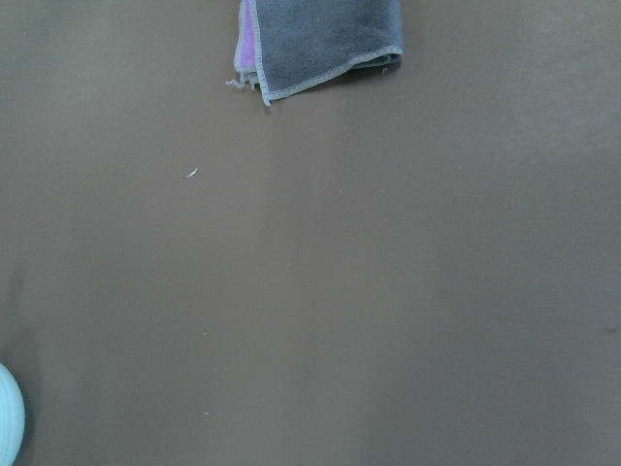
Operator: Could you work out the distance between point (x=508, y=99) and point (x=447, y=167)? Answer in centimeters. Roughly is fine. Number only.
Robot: 6
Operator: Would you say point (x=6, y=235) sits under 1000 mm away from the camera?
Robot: yes
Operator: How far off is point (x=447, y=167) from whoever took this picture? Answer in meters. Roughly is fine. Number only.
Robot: 0.29
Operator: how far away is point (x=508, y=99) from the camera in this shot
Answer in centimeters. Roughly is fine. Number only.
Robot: 29
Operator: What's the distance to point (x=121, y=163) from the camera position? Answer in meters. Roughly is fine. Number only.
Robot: 0.39
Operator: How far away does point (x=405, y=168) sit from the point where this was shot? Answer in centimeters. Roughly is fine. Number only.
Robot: 30
